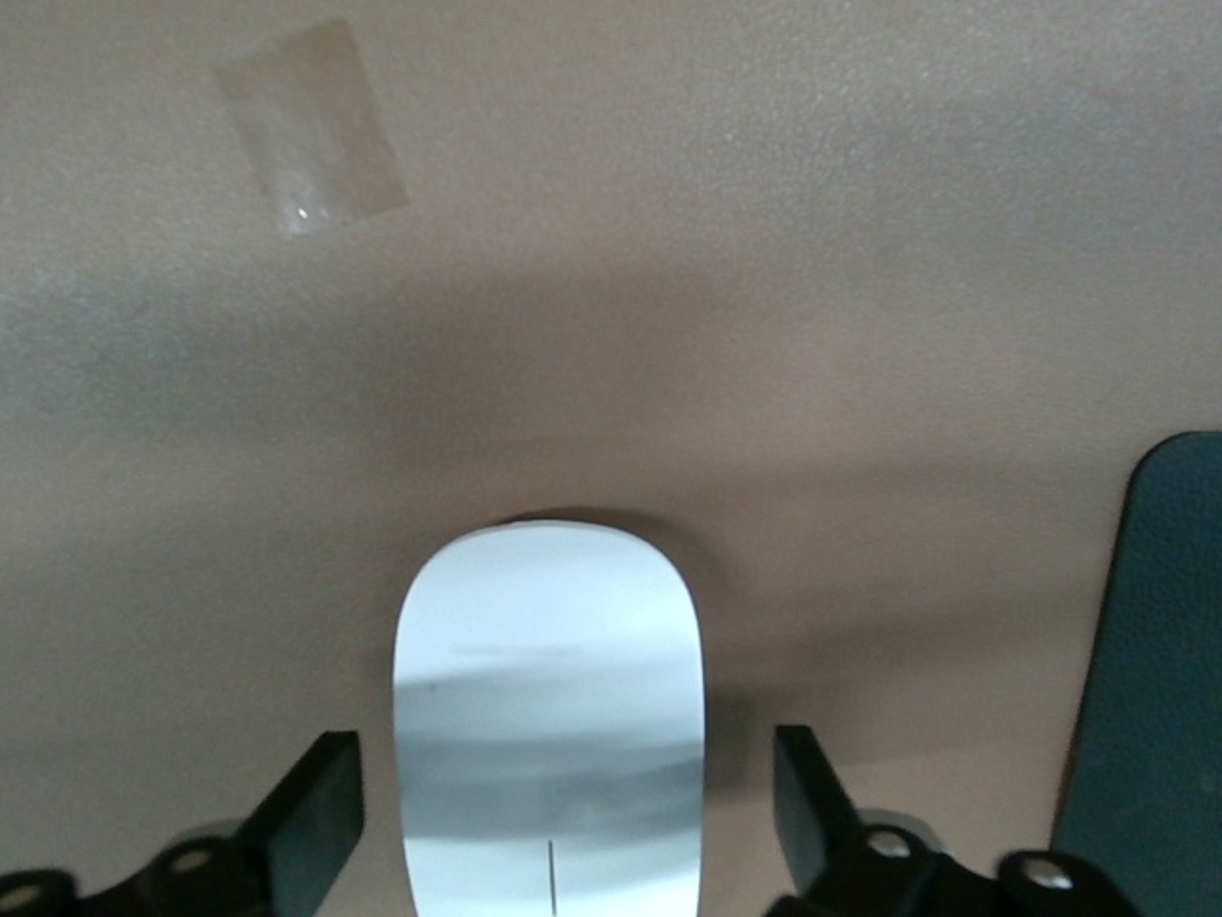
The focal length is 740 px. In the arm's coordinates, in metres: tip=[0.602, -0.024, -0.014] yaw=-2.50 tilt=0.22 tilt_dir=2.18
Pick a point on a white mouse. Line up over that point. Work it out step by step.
White mouse: at (550, 726)
Where the gripper would land: (570, 746)
Offset right in the image ≈ -0.002 m
Offset up in the image ≈ 0.019 m
Image right, in the arm's axes = (cos(yaw), sin(yaw)) = (cos(-2.50), sin(-2.50)) = (-0.801, -0.598)
Image up, in the arm's axes = (-sin(yaw), cos(yaw)) = (0.598, -0.801)
Move = offset right · image right + offset up · image up = -0.002 · (-0.801, -0.598) + 0.019 · (0.598, -0.801) = (0.013, -0.014) m
New position = tip + move = (0.602, -0.024) + (0.013, -0.014) = (0.615, -0.038) m
Length of the move = √(0.013² + (-0.014)²) = 0.019 m
Lined up already (within 0.02 m)? 0.019 < 0.02, so yes
